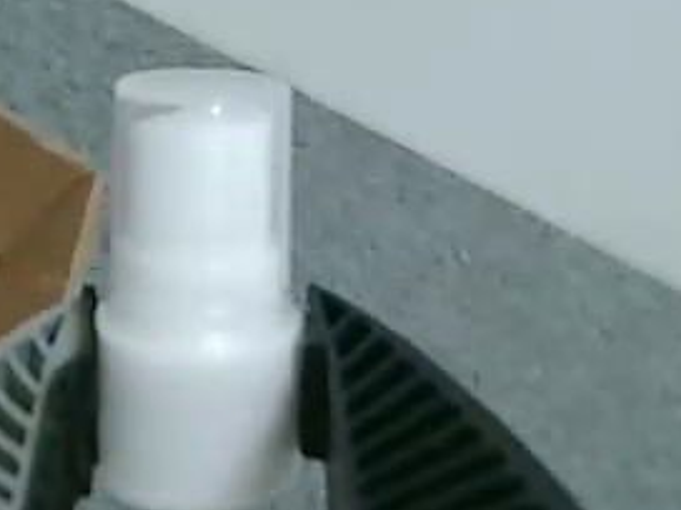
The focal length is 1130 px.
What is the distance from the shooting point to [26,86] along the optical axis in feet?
1.459

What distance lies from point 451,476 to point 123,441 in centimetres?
4.3

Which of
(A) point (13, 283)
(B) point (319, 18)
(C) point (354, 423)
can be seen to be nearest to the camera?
(C) point (354, 423)

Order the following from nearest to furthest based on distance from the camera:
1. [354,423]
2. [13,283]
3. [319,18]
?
1. [354,423]
2. [13,283]
3. [319,18]

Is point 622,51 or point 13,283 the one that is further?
point 622,51

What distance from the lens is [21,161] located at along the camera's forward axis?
0.352 meters

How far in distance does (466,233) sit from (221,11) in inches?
7.39

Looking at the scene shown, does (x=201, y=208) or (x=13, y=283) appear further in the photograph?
(x=13, y=283)

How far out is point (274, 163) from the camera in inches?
4.88

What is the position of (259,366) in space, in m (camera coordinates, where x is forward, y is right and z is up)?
(0.125, -0.009, -0.012)

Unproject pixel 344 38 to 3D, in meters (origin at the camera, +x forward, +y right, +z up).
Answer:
(0.583, 0.002, 0.113)

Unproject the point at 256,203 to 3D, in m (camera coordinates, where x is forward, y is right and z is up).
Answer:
(0.123, -0.009, 0.006)

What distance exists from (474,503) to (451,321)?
1.584ft

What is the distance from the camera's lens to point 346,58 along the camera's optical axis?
59.4 cm

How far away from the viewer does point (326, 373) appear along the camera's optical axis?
0.123 m

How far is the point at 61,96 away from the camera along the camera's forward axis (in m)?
0.457

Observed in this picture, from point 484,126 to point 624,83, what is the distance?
0.264 ft

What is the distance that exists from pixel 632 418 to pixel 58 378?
0.568 m

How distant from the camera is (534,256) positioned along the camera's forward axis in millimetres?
673

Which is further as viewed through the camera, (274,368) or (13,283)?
(13,283)

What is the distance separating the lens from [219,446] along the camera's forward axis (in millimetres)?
126

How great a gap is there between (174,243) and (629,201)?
0.637m

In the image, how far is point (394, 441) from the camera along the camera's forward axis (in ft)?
0.341
